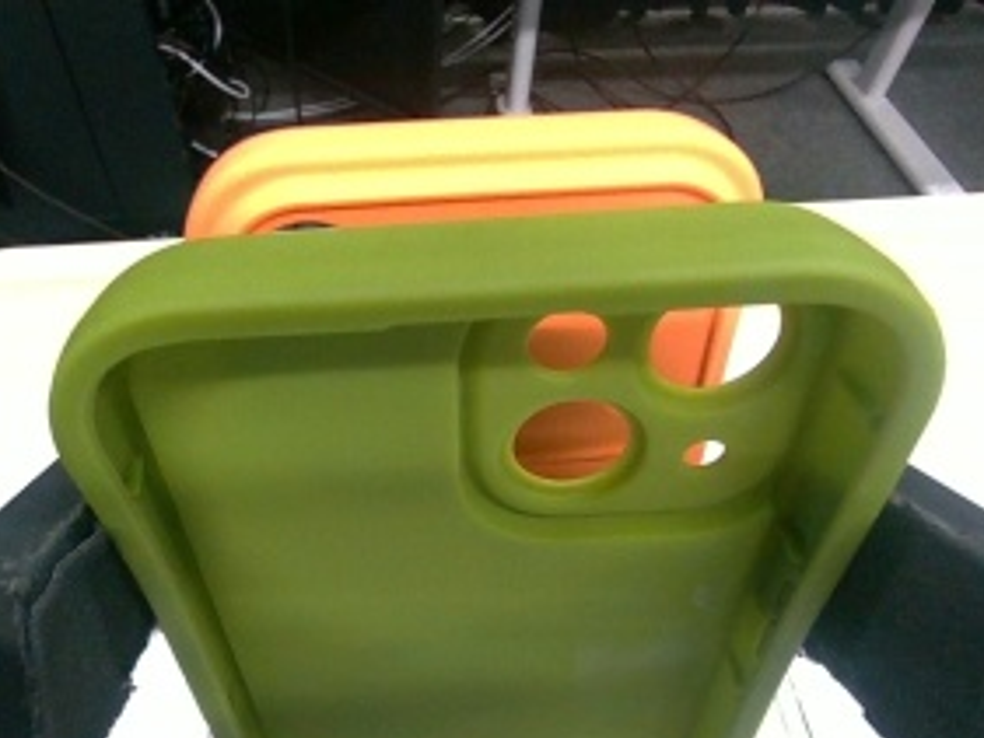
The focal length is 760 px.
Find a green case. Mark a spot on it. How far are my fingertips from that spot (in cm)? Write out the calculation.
Where the fingertips would meet: at (467, 470), depth ~ 11.4 cm
Green case: at (488, 641), depth ~ 8.8 cm
Forward = object depth - fingertip depth = 8.8 - 11.4 = -2.6 cm
Right of the fingertips ~ 0.0 cm
Down from the fingertips ~ 1.8 cm
Total distance = sqrt(forward**2 + right**2 + down**2) = sqrt((-2.6)**2 + 0.0**2 + 1.8**2) = 3.2 cm
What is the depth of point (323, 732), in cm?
10.0
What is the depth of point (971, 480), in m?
0.24
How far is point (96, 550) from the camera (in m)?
0.07
